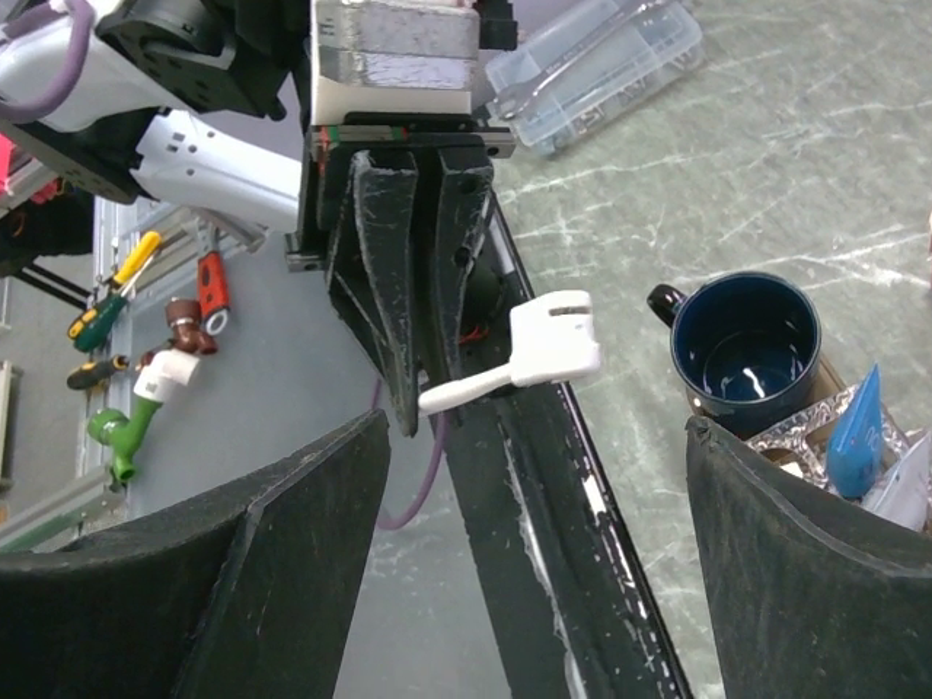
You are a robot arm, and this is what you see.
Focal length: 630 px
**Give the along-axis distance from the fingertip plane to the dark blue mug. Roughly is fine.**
About 9 inches.

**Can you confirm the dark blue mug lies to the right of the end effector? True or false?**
True.

